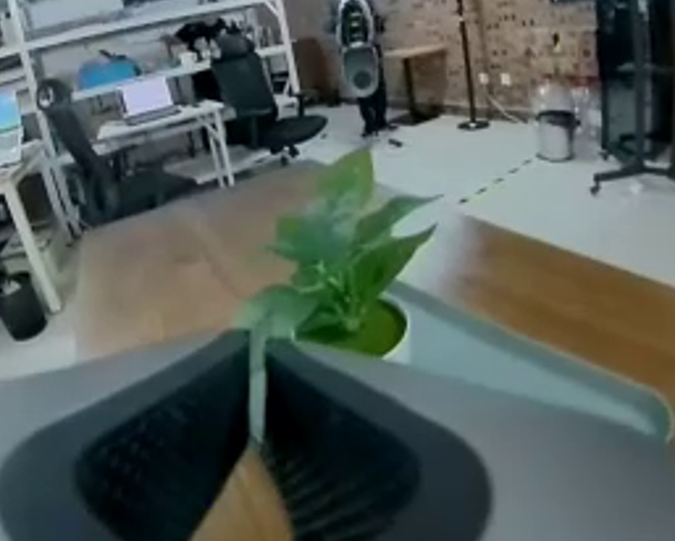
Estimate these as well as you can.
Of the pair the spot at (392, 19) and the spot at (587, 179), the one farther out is the spot at (392, 19).
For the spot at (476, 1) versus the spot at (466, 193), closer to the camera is the spot at (466, 193).
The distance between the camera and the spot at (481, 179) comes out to 2.5 m.
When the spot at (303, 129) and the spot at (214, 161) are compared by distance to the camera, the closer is the spot at (303, 129).
